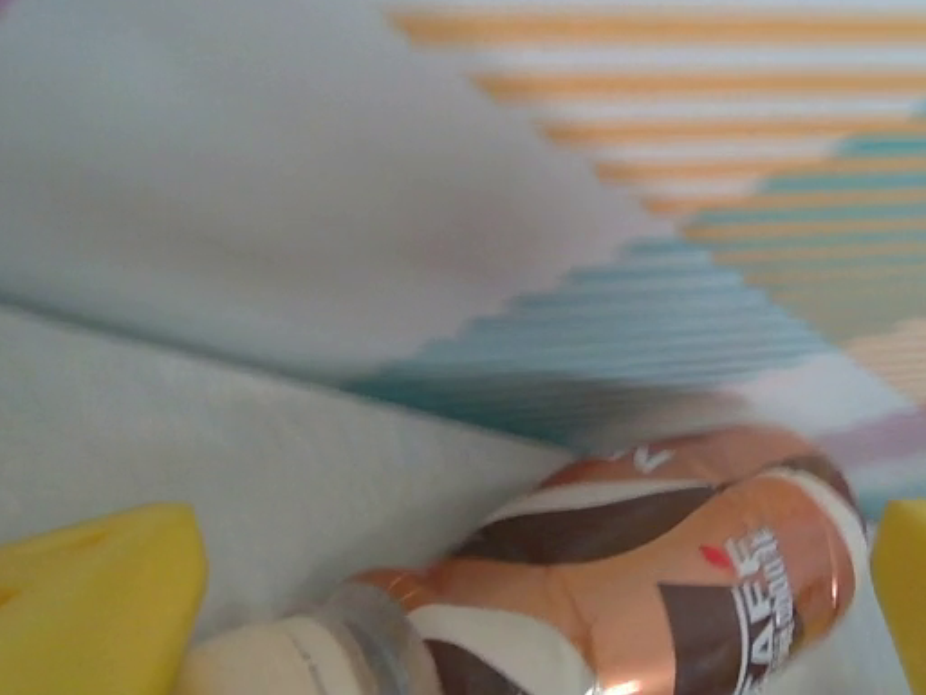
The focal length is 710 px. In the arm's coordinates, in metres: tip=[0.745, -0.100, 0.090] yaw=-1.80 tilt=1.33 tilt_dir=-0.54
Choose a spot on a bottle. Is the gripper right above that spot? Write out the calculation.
Bottle: pixel (650, 576)
Spot straight below the gripper: (356, 593)
Gap right in the picture ~ 0.043 m
Gap up in the picture ~ 0.008 m
Picture right, in the arm's axes = (cos(yaw), sin(yaw)) = (cos(-1.80), sin(-1.80)) = (-0.227, -0.974)
Picture up, in the arm's axes = (-sin(yaw), cos(yaw)) = (0.974, -0.227)
Move = gap right * picture right + gap up * picture up = 0.043 * (-0.227, -0.974) + 0.008 * (0.974, -0.227) = (-0.002, -0.044) m
New position = tip + move = (0.745, -0.100) + (-0.002, -0.044) = (0.743, -0.144) m
Length of the move = sqrt((-0.002)**2 + (-0.044)**2) = 0.044 m
Lined up (within 0.02 m)? 0.044 >= 0.02, so no
